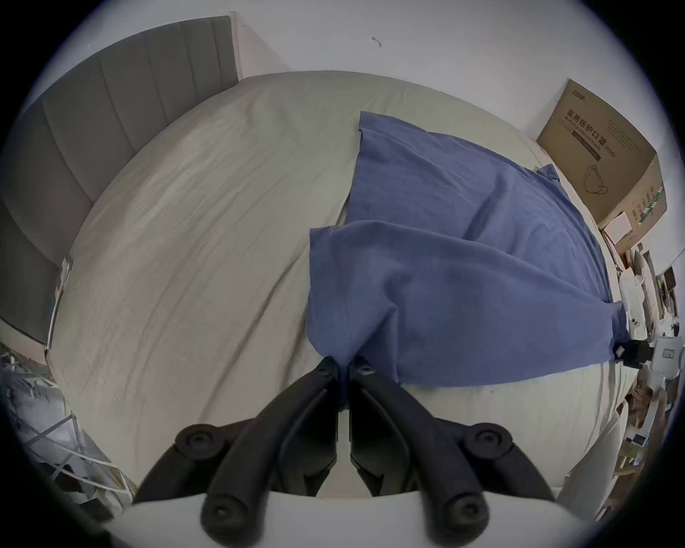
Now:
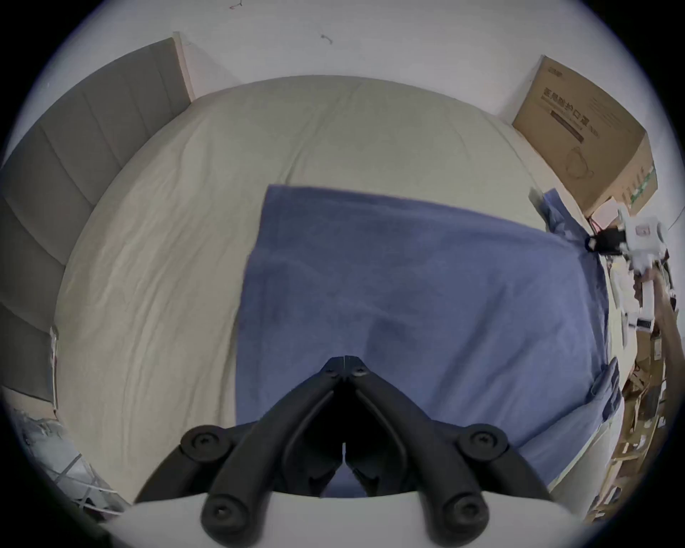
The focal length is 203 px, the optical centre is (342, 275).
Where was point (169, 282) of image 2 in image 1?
[250, 194]
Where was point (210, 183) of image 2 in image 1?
[291, 131]
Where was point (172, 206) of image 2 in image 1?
[249, 142]
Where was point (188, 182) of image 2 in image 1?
[264, 128]
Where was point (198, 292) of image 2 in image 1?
[288, 203]
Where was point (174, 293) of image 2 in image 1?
[257, 203]
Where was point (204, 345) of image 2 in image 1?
[293, 247]
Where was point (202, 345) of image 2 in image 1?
[291, 247]
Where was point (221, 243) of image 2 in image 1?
[313, 171]
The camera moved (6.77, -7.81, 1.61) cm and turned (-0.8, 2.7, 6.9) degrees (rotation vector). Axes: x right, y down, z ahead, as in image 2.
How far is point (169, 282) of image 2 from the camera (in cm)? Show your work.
In image 1: (250, 194)
Lens distortion: too large to triangulate
Depth ≈ 15.9 cm
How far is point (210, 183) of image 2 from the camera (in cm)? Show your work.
In image 1: (291, 131)
Lens distortion: too large to triangulate
Depth ≈ 21.8 cm
